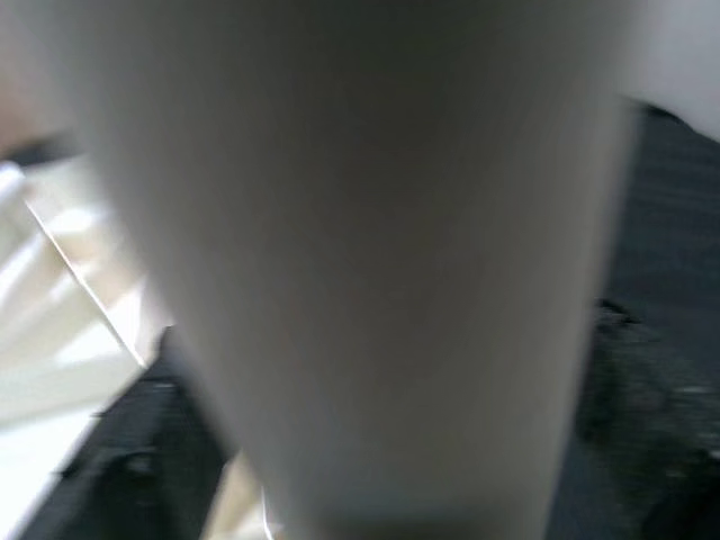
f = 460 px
lens-to-white shaft @ (371, 258) distance - 4.6 centimeters
distance camera to pixel (191, 66) - 4.3 centimeters
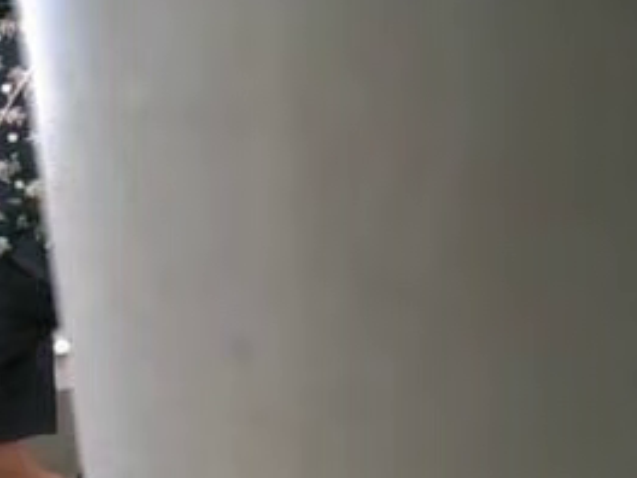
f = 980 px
lens-to-pixel (582, 341) distance - 4.5 centimeters
distance camera to pixel (628, 271) - 4.5 centimeters
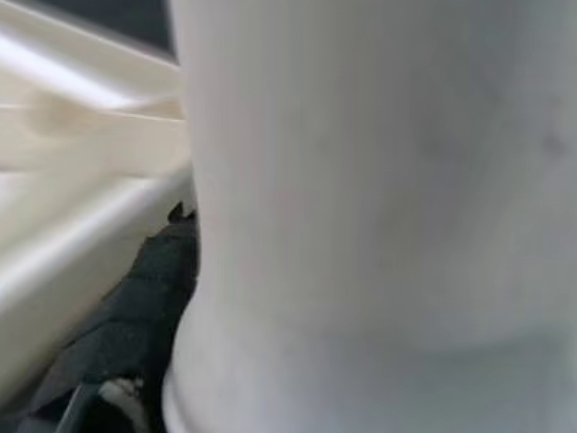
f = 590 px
lens-to-held leg @ (401, 150) distance - 5.4 centimeters
distance camera to pixel (134, 401) - 6.4 centimeters
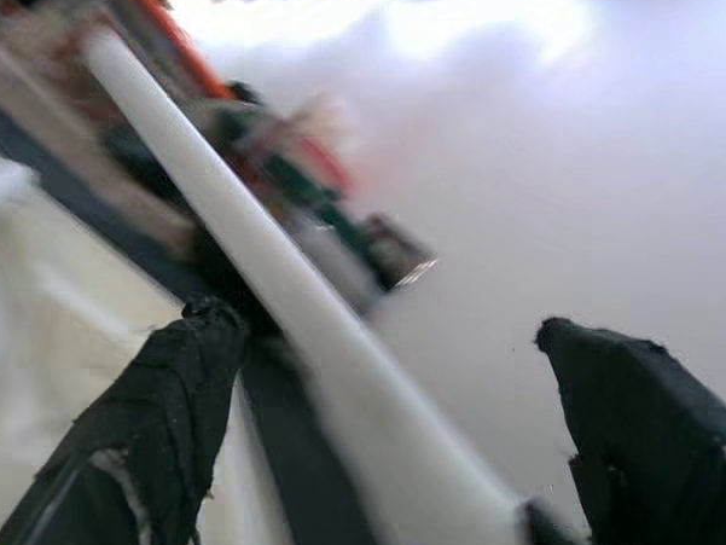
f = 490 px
lens-to-pixel (369, 233) distance - 113.0 centimeters
distance camera to pixel (636, 479) - 7.2 centimeters
